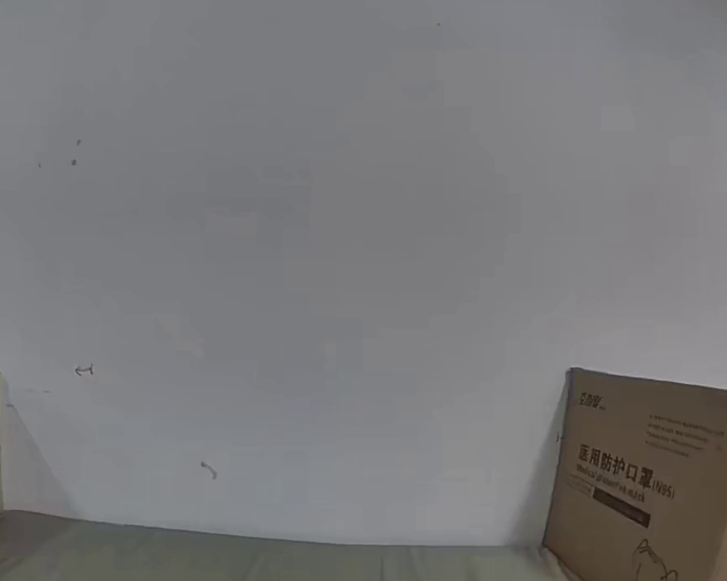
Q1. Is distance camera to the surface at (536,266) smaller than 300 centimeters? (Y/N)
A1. Y

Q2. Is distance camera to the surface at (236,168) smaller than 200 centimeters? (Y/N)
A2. Y

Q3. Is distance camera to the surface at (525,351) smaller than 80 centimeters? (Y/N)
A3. N

